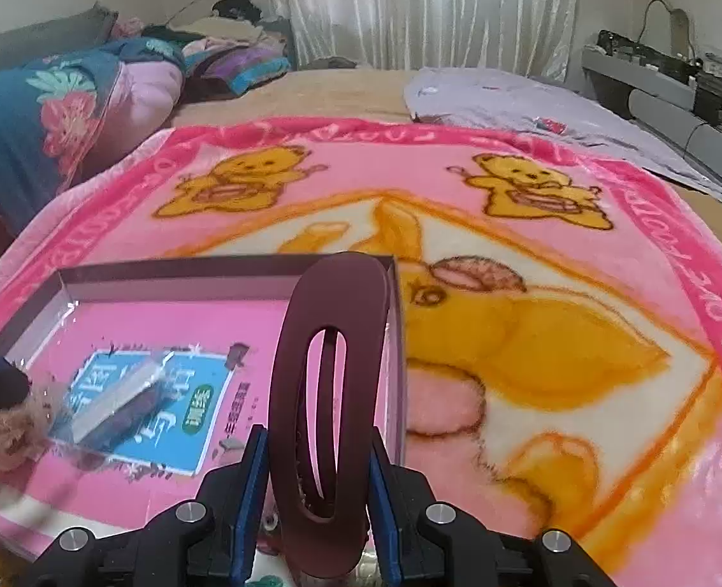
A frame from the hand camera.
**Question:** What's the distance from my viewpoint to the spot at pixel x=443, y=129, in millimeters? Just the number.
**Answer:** 589

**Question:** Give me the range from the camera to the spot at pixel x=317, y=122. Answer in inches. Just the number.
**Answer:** 24.3

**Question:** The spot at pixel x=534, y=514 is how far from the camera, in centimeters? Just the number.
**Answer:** 15.7

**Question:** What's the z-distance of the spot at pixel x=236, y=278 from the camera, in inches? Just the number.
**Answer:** 11.0

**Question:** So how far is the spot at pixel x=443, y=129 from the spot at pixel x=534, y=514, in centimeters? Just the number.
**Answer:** 57.2

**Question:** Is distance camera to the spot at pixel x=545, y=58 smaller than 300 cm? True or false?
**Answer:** True.

